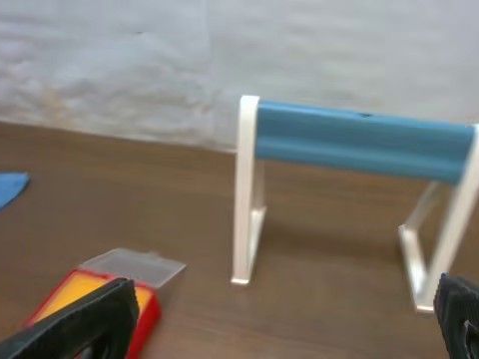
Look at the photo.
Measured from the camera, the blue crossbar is 16 inches away.
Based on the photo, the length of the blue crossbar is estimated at 10 inches.
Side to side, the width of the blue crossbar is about 3 inches.
